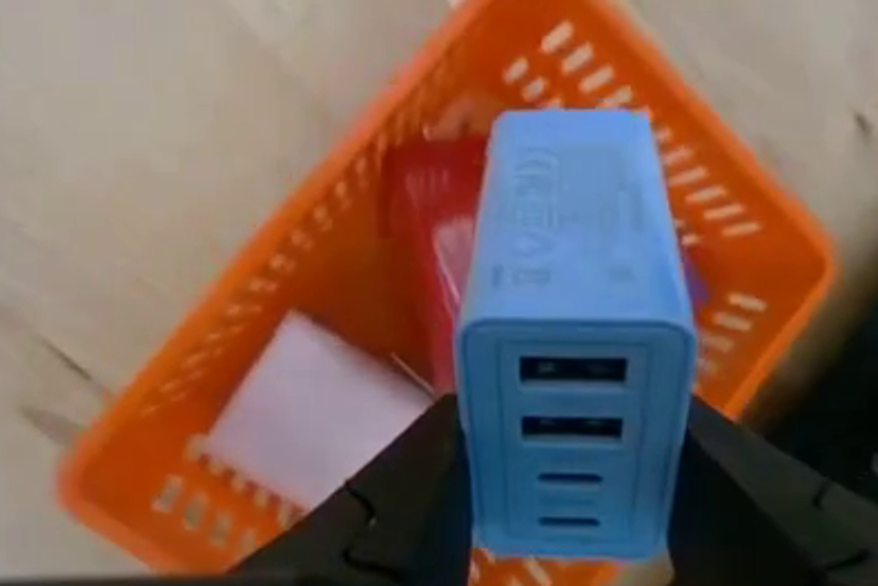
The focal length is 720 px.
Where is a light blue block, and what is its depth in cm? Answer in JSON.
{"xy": [578, 317], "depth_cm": 7.8}
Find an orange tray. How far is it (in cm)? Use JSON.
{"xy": [538, 47], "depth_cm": 17.3}
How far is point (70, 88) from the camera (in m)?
0.179
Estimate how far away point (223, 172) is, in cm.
19.1
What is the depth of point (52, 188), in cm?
18.1
